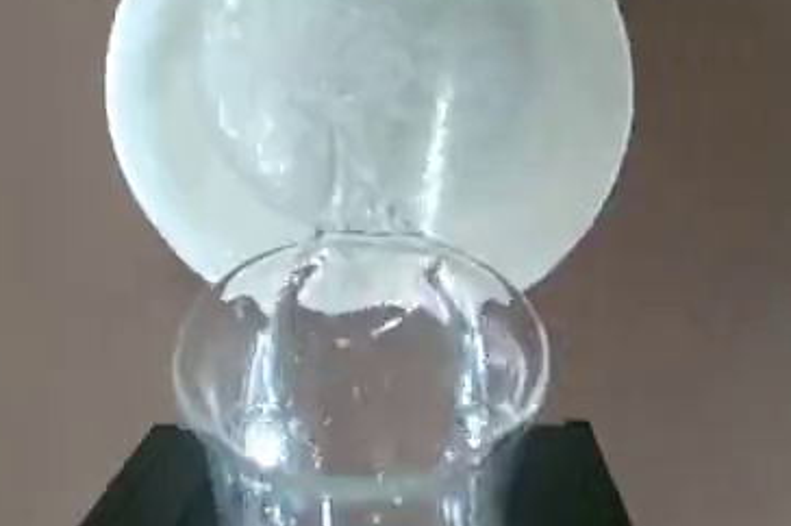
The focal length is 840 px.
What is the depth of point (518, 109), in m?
0.208
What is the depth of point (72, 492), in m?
0.294
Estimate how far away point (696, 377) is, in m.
0.279
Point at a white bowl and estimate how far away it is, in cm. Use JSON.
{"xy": [368, 35], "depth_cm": 20.8}
